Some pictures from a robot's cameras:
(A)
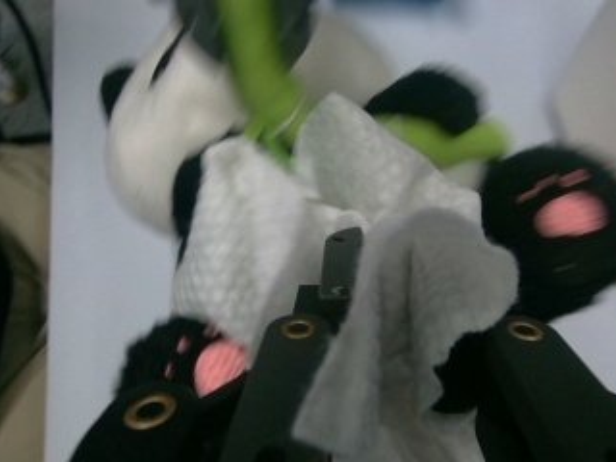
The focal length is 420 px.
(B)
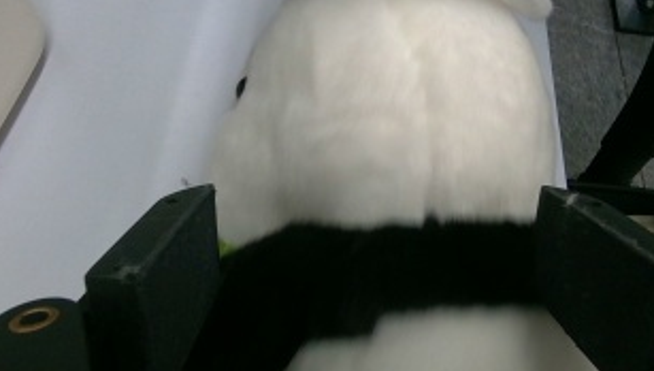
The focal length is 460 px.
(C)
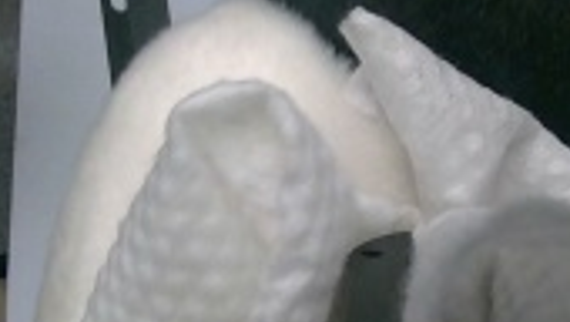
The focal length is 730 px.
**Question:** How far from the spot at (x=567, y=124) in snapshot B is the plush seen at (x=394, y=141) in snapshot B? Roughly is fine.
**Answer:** Roughly 108 centimetres in a straight line.

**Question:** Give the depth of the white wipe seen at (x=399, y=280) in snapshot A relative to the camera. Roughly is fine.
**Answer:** About 8 centimetres.

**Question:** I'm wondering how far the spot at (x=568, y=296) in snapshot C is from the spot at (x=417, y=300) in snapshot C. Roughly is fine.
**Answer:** roughly 2 centimetres

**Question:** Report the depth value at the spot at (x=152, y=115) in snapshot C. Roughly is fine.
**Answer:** 12 centimetres, roughly.

